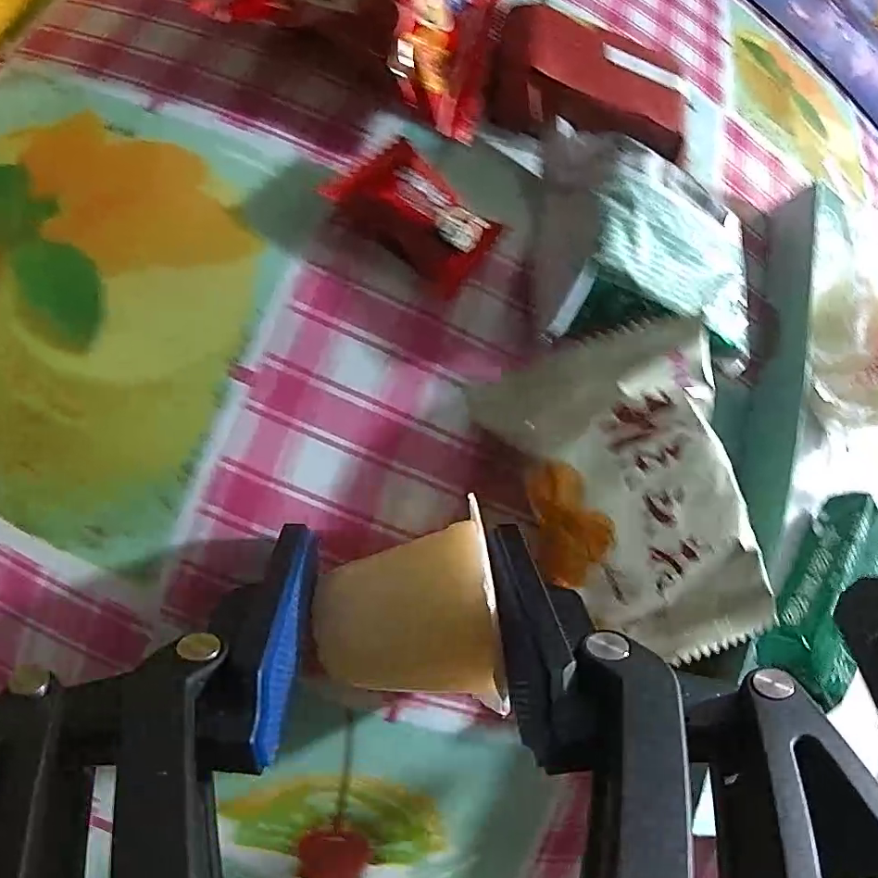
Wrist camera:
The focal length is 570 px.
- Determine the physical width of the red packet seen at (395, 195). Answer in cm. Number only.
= 2.3
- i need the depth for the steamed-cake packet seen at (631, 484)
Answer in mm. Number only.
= 123
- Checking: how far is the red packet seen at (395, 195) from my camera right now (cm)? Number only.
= 13.2
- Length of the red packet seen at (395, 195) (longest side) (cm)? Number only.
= 3.8
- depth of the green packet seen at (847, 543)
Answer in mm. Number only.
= 143
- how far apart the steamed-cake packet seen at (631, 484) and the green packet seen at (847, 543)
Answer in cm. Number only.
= 10.6
